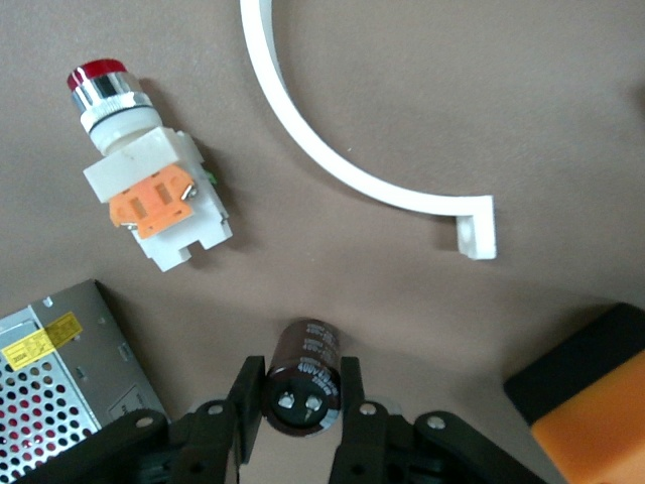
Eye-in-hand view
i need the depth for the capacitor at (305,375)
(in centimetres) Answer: 14.2 cm
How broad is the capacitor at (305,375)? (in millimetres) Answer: 28 mm
